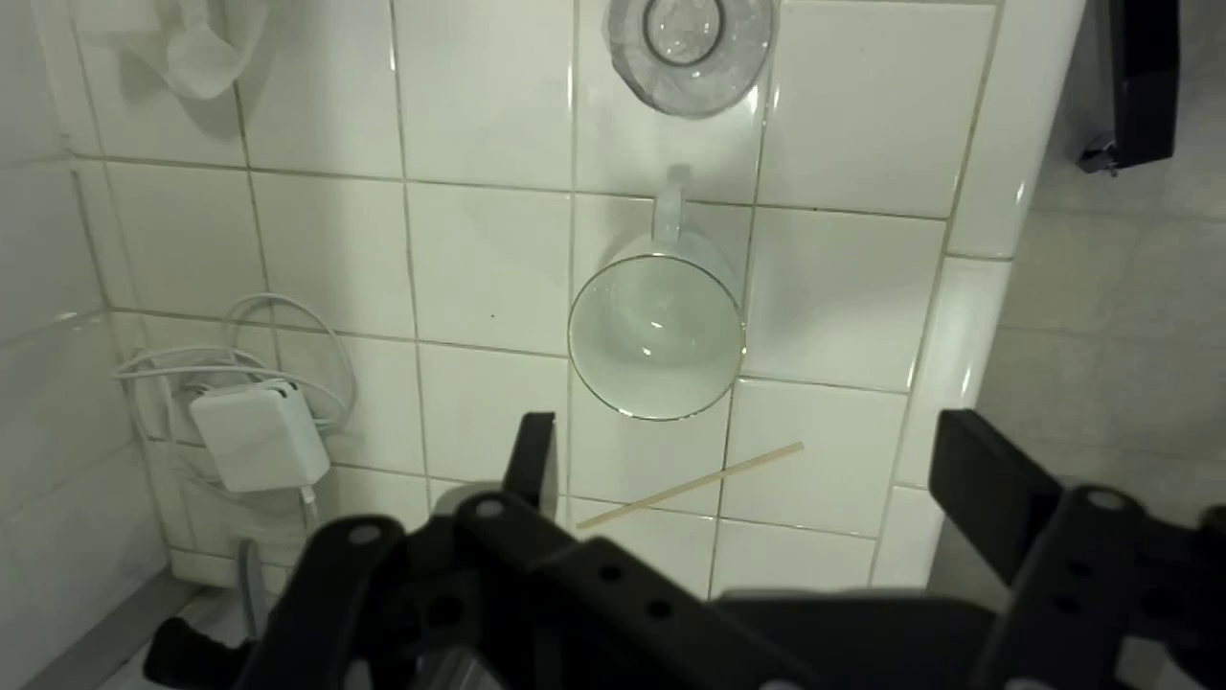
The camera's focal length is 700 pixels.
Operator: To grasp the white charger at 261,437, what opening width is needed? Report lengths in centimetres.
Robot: 8.1 centimetres
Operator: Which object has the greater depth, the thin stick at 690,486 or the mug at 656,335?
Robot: The thin stick
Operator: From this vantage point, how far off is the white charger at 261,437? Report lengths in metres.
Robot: 0.505 metres
